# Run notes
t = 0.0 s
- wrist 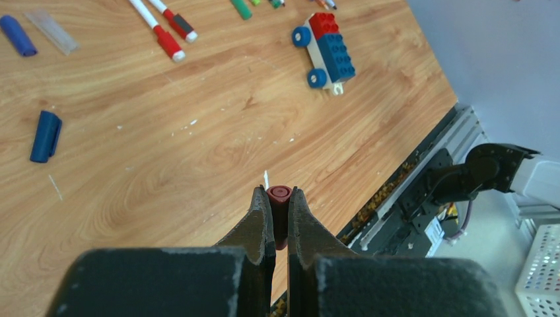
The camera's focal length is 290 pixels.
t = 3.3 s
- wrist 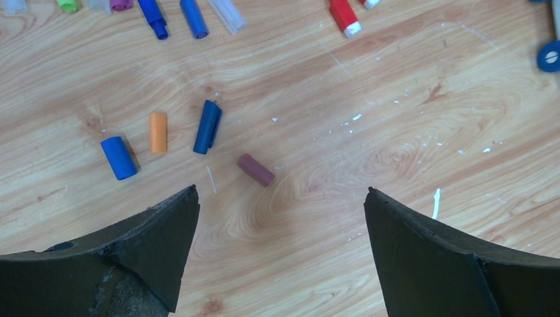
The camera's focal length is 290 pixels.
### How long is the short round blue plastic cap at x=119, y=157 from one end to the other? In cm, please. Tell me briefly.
It measures roughly 3.2 cm.

